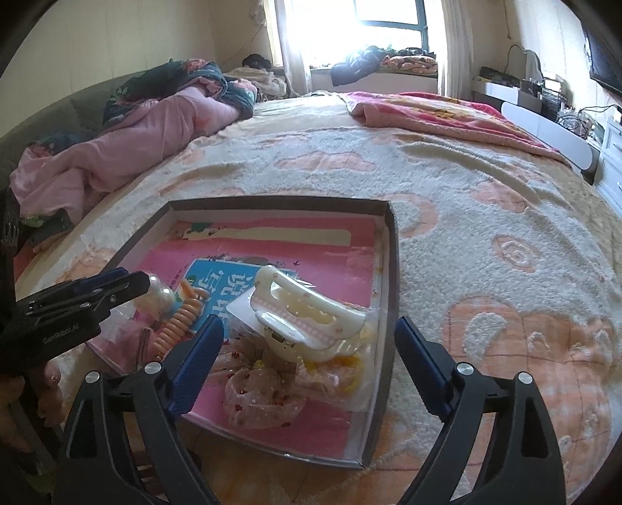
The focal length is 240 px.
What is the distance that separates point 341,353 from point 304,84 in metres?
2.614

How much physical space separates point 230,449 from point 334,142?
0.529m

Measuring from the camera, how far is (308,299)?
0.131 m

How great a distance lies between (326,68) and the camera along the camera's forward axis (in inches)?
80.03

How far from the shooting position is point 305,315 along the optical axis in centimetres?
12.5

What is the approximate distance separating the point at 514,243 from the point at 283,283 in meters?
0.264

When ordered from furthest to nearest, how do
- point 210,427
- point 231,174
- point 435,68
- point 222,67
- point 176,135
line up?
point 222,67, point 435,68, point 176,135, point 231,174, point 210,427

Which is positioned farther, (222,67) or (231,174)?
(222,67)

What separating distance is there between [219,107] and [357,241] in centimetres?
89.5

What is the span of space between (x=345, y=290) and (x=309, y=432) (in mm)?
117

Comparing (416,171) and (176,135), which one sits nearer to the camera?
(416,171)

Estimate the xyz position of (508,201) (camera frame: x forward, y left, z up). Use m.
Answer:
(0.262, -0.296, 0.078)

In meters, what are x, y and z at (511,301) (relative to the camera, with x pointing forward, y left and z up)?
(0.156, -0.181, -0.043)

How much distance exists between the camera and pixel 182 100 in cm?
62.7

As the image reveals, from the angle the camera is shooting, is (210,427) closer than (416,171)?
Yes

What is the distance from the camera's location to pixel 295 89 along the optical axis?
205.2cm

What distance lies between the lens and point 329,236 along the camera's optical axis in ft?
0.825

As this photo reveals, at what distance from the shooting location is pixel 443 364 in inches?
2.83

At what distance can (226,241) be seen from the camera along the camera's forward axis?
266 mm

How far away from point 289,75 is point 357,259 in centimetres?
249.3

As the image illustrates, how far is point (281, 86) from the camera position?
180.5 centimetres

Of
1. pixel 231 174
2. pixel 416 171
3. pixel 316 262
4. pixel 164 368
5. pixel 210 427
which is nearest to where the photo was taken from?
pixel 164 368

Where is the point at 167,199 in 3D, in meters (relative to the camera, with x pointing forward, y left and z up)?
(0.412, 0.288, 0.107)
